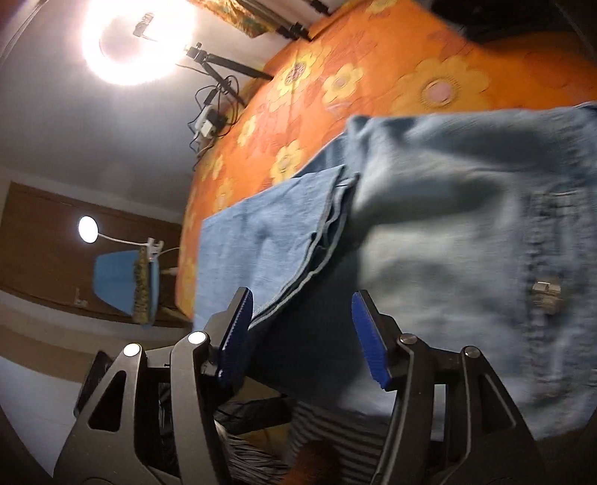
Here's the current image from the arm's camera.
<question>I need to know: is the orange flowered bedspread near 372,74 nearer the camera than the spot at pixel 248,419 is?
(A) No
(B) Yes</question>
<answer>B</answer>
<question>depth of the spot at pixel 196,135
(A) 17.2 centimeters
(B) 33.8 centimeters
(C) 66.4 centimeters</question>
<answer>C</answer>
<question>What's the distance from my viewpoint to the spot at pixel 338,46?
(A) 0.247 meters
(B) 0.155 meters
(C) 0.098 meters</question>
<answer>A</answer>
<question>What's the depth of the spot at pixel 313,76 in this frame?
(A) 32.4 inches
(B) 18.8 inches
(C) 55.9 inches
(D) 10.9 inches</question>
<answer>D</answer>
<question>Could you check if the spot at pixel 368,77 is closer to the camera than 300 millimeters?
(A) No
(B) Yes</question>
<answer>B</answer>
